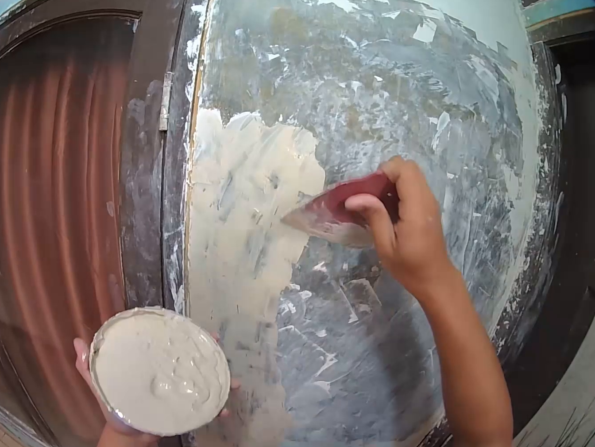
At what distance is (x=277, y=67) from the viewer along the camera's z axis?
0.996 feet

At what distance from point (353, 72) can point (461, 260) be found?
1.034ft

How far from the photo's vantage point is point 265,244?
35.3 cm

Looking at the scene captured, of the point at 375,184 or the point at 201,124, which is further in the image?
the point at 201,124

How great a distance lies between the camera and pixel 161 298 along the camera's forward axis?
371 millimetres

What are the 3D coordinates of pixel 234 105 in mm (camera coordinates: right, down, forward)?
(-74, -148, 311)

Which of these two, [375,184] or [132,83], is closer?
[375,184]

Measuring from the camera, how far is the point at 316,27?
0.291 metres

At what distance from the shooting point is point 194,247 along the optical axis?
34.6 centimetres

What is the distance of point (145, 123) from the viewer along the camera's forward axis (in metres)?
0.312

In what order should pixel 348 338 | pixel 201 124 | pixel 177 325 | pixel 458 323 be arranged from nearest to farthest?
1. pixel 458 323
2. pixel 177 325
3. pixel 201 124
4. pixel 348 338

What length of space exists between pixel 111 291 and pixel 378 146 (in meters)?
0.799

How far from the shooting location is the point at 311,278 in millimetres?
366

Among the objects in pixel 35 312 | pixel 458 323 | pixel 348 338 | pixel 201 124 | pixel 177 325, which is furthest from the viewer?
pixel 35 312

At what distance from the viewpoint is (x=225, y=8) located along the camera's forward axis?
275 millimetres

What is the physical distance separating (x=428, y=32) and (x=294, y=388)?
2.009 feet

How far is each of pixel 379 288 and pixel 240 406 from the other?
332mm

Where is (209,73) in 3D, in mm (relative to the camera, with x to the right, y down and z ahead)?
(-104, -195, 298)

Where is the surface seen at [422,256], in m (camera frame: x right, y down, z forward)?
(0.109, 0.026, 0.217)

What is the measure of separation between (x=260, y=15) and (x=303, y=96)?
133 millimetres

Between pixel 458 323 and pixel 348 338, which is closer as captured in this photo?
pixel 458 323

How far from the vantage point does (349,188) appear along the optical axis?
232mm

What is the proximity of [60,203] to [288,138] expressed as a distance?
1.983 ft
